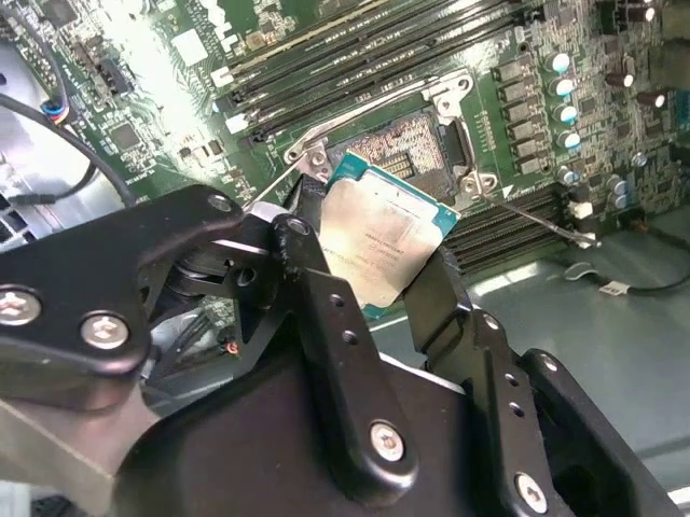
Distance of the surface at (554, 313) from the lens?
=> around 23 centimeters
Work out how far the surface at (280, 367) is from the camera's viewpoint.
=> around 8 centimeters
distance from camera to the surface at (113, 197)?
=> around 25 centimeters
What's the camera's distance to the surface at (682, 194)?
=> around 25 centimeters
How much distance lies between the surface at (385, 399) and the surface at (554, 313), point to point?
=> around 20 centimeters
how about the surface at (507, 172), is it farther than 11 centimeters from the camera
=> yes
